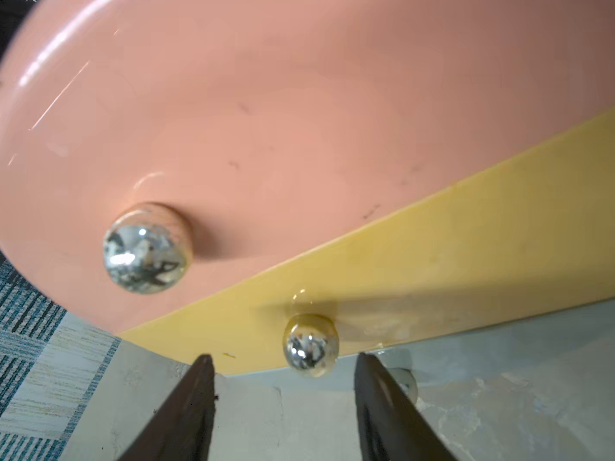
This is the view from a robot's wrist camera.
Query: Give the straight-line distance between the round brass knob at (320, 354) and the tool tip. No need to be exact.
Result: 2 cm
